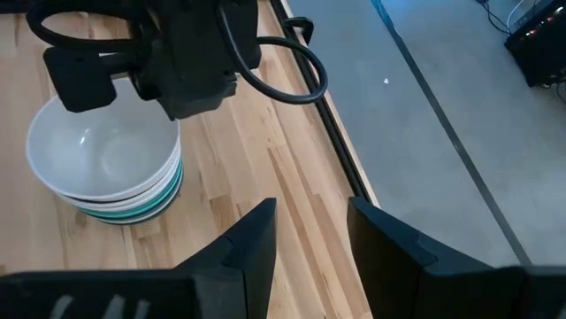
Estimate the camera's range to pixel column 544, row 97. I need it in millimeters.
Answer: 2253 mm.
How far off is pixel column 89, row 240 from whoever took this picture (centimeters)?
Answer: 45.4 cm.
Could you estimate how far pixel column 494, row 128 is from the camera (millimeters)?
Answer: 2008 mm.
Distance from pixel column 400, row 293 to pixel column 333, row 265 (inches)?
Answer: 19.3 in.
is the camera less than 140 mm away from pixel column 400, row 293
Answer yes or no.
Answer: Yes.
